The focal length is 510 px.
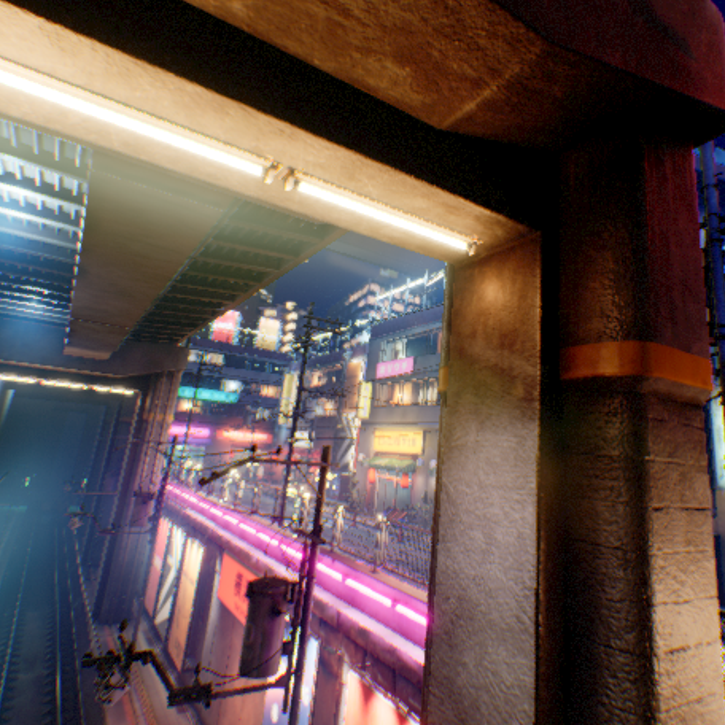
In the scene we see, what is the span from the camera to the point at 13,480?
8015 centimetres

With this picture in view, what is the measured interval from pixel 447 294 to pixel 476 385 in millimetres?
1895

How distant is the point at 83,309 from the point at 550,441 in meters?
18.0

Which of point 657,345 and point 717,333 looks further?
point 717,333

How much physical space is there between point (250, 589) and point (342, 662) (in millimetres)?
3305

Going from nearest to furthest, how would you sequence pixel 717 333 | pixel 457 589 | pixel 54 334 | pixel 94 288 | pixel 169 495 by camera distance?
1. pixel 457 589
2. pixel 717 333
3. pixel 94 288
4. pixel 54 334
5. pixel 169 495

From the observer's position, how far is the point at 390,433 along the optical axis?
110ft

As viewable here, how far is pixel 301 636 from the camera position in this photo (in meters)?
11.7

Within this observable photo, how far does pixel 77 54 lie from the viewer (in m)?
3.59

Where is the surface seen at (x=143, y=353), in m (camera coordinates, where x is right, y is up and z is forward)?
(-12.79, 0.72, 32.18)

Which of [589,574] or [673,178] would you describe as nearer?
[589,574]

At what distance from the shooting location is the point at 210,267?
17.8 meters

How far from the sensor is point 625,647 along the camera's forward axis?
4384mm

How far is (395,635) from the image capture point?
445 inches

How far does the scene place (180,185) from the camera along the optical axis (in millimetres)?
8510

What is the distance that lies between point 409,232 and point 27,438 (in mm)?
90129

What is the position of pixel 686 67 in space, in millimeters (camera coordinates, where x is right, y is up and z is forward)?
(3332, 3033, 4596)

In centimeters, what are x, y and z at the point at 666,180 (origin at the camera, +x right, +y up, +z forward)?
(341, 203, 515)

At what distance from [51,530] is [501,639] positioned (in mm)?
70524

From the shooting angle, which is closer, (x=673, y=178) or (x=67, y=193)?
(x=673, y=178)

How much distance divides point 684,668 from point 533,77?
17.5ft

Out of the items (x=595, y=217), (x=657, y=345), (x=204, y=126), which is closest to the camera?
(x=204, y=126)

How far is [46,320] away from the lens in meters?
29.5
